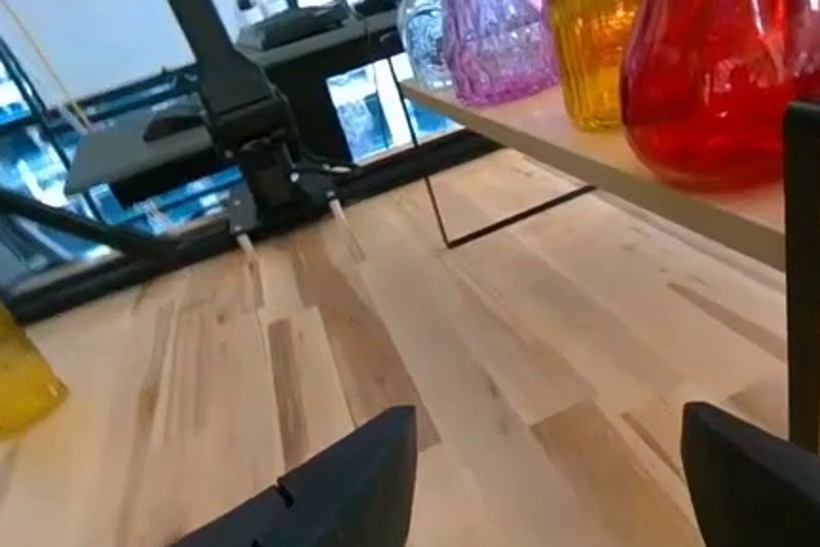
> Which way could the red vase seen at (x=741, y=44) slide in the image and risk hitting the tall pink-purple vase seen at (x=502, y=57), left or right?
left
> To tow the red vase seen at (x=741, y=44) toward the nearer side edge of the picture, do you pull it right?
yes
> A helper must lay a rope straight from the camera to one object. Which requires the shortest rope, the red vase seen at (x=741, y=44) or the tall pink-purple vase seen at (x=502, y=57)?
the red vase
